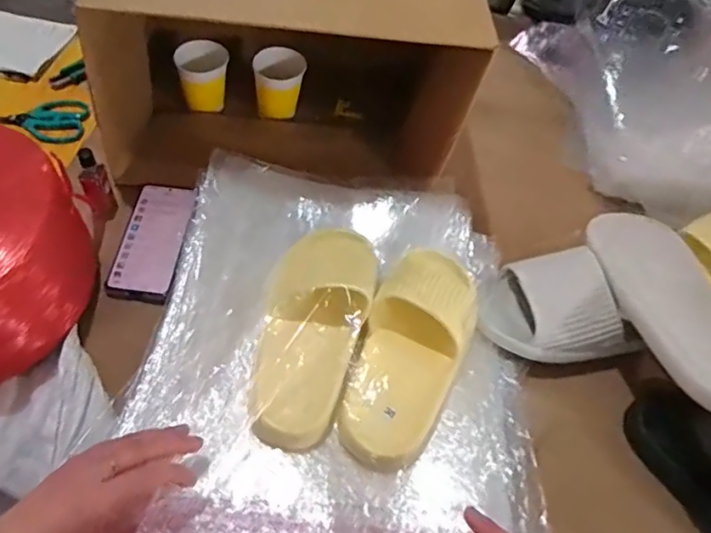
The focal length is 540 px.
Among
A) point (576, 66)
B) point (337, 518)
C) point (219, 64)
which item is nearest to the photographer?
point (337, 518)

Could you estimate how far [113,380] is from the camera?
21.17 inches

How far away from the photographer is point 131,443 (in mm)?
416

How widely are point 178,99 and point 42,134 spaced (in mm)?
204

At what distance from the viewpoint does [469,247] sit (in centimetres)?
66.0

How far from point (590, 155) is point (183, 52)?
59.7 centimetres

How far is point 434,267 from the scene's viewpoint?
0.590 m

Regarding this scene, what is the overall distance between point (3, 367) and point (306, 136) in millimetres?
496

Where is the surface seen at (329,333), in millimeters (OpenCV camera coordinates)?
(-26, 62, 501)

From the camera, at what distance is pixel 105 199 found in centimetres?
63.6

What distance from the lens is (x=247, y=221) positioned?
589 mm

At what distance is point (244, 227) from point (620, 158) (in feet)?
1.683

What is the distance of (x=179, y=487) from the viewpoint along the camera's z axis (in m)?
0.433

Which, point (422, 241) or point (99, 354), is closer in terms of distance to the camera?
point (99, 354)

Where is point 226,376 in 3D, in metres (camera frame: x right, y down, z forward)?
(-0.125, 0.106, 0.504)

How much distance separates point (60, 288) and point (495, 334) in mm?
454

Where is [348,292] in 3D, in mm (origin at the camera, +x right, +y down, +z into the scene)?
(-8, 25, 514)

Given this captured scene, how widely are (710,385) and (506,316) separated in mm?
183

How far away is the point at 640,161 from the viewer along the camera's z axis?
0.763 meters

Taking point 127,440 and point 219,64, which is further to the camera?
point 219,64

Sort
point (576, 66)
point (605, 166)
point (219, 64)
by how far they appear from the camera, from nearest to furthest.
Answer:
point (219, 64), point (605, 166), point (576, 66)

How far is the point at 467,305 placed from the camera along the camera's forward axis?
21.87 inches

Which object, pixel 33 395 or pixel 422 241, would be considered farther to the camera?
pixel 422 241
